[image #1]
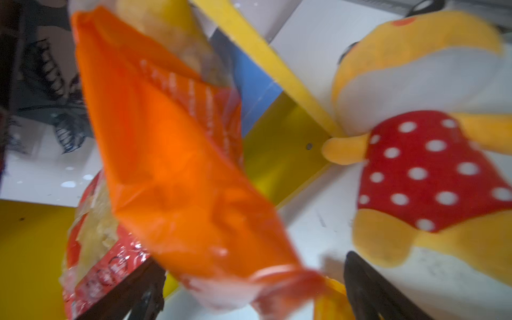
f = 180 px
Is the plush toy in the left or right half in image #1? Right.
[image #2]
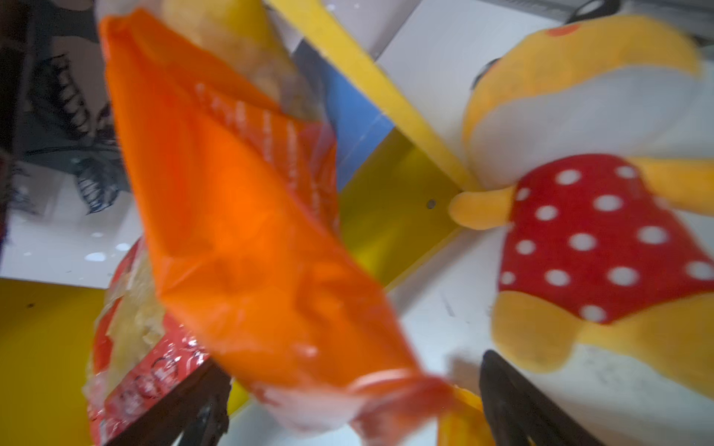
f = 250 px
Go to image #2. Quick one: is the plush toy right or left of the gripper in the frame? Right.
